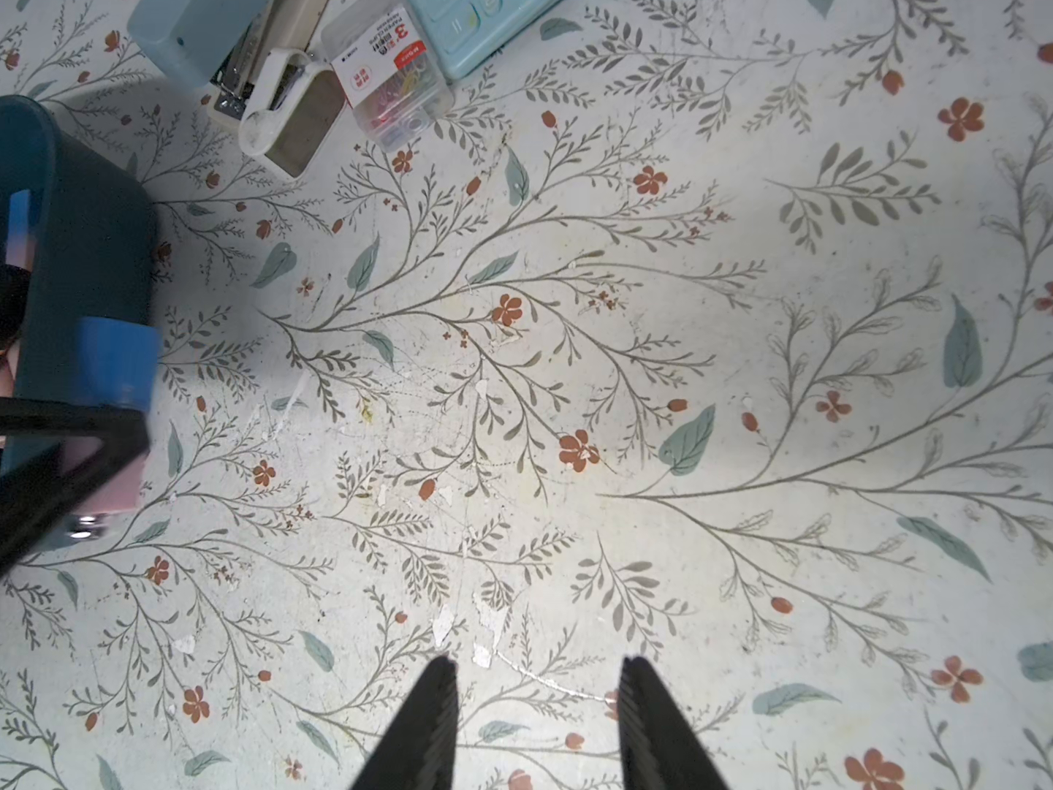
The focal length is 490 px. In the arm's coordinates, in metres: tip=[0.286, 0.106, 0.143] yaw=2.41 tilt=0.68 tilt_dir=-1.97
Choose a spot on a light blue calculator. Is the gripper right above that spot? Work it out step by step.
Light blue calculator: at (471, 12)
Spot straight below the gripper: (620, 579)
Gap right in the picture ≈ -0.069 m
Gap up in the picture ≈ 0.266 m
Picture right, in the arm's axes = (cos(yaw), sin(yaw)) = (cos(2.41), sin(2.41)) = (-0.744, 0.668)
Picture up, in the arm's axes = (-sin(yaw), cos(yaw)) = (-0.668, -0.744)
Move = gap right × picture right + gap up × picture up = -0.069 × (-0.744, 0.668) + 0.266 × (-0.668, -0.744) = (-0.126, -0.244) m
Goal = tip + move = (0.286, 0.106) + (-0.126, -0.244) = (0.160, -0.138) m
Distance to move = √((-0.126)² + (-0.244)²) = 0.275 m
Lined up (within 0.02 m)? 0.275 ≥ 0.02, so no
